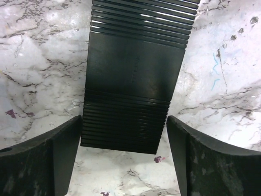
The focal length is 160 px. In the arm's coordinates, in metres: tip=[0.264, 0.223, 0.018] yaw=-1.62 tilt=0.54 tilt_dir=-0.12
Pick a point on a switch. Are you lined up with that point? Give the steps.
Switch: at (133, 69)
Where the gripper would land: (125, 120)
Offset right in the image ≈ 0.007 m
Offset up in the image ≈ 0.050 m
Image right, in the arm's axes = (cos(yaw), sin(yaw)) = (cos(-1.62), sin(-1.62)) = (-0.049, -0.999)
Image up, in the arm's axes = (-sin(yaw), cos(yaw)) = (0.999, -0.049)
Move = offset right * image right + offset up * image up = 0.007 * (-0.049, -0.999) + 0.050 * (0.999, -0.049) = (0.050, -0.009) m
Target = tip + move = (0.264, 0.223) + (0.050, -0.009) = (0.314, 0.214) m
Distance to move = sqrt(0.050^2 + (-0.009)^2) = 0.051 m
Lined up (within 0.02 m)? 0.051 >= 0.02, so no
